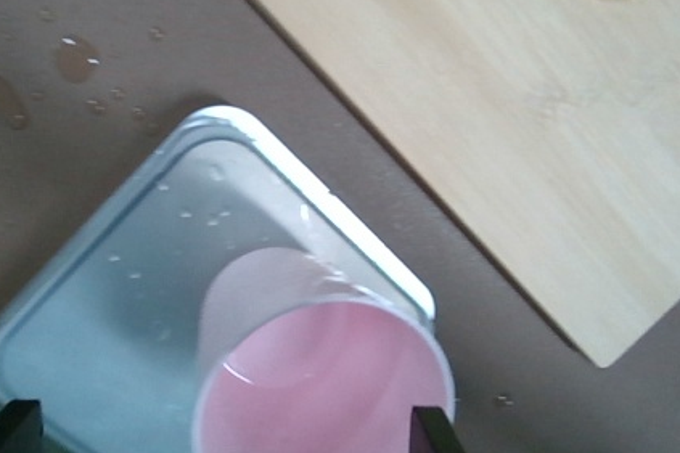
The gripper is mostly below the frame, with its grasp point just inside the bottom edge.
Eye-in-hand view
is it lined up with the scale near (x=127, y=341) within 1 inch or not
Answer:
No.
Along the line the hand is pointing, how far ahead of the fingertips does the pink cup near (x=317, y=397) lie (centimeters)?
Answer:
Around 7.9 centimeters.
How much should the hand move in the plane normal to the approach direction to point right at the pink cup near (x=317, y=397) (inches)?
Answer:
Right: 1.2 inches, down: 0.8 inches.
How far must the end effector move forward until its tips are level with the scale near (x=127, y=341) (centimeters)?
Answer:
Around 8.5 centimeters.
